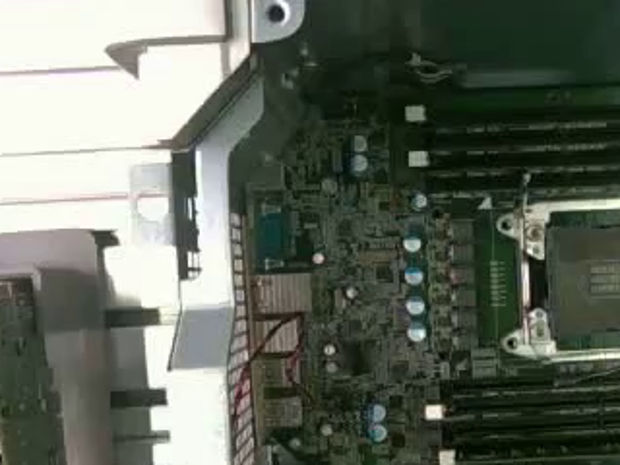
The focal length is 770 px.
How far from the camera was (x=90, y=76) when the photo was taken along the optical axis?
400 mm

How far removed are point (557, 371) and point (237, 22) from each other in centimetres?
22.0

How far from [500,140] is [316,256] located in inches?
3.97

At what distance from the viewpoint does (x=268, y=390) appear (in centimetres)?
34.1

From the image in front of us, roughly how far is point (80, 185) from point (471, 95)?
0.195 metres

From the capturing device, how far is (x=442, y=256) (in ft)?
1.159

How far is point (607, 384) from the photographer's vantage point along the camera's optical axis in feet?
1.115

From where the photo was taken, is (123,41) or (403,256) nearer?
(123,41)

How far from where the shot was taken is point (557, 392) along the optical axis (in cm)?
34.2

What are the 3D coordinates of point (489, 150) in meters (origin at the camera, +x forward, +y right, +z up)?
(0.352, 0.083, 0.038)

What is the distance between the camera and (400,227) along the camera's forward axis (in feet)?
1.172

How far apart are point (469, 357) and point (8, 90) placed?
0.260 metres

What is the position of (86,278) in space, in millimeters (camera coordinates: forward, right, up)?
(388, -107, -23)

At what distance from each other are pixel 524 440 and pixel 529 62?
0.559 ft

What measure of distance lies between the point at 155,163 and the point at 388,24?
8.7 cm

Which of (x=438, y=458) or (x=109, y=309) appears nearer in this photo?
(x=438, y=458)

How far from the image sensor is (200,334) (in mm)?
221

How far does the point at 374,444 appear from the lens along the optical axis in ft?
1.153

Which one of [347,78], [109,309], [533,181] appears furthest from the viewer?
[109,309]

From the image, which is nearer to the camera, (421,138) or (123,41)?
(123,41)

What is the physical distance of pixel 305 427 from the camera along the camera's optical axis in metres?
0.351

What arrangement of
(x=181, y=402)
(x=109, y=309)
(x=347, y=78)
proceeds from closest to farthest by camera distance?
(x=181, y=402) → (x=347, y=78) → (x=109, y=309)

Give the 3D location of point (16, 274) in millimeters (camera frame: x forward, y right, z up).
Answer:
(353, -127, -19)
